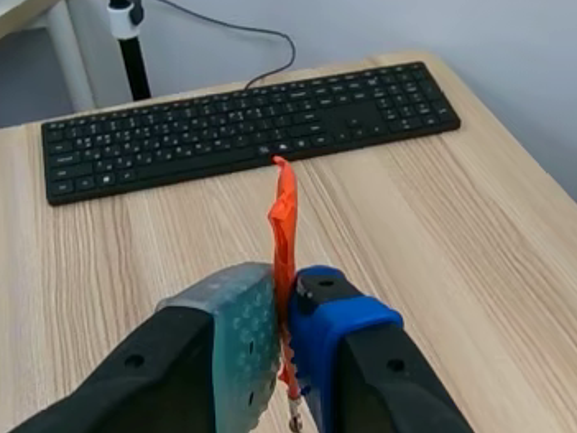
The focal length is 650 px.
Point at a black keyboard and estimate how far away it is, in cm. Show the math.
Pixel: (127, 150)
Edge pixels: (44, 165), (440, 92)
Size in the image = √((440 − 44)² + (165 − 92)²) = 403 px
Real size ≈ 41.4 cm
Distance from the camera = focal length × real size ÷ size in the image = 650 × 41.4 ÷ 403 = 66.8 cm
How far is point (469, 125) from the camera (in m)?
0.690
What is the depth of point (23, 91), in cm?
101.6
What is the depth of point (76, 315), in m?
0.512
